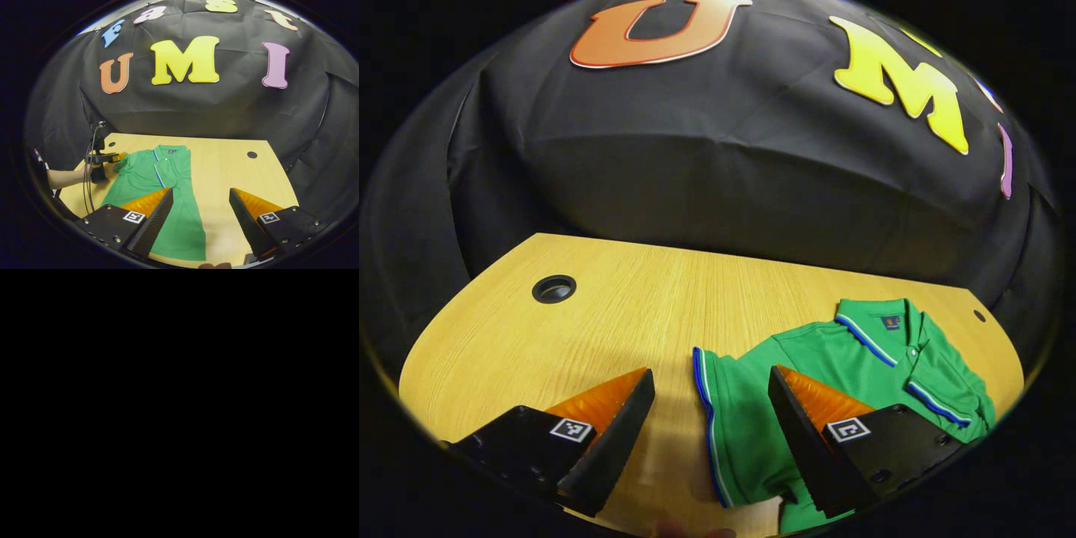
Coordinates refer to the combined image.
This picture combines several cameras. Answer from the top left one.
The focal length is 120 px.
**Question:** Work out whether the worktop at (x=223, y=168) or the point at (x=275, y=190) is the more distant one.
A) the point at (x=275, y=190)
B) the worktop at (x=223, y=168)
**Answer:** B)

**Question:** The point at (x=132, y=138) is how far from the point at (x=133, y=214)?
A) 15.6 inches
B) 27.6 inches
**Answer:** B)

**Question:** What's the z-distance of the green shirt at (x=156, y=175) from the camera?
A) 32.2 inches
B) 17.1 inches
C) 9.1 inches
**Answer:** B)

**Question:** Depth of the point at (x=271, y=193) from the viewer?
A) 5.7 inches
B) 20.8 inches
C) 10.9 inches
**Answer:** C)

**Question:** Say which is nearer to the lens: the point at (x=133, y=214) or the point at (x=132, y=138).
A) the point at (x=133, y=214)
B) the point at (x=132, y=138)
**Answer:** A)

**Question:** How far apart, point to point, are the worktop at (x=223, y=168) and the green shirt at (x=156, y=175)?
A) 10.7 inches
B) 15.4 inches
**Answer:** A)

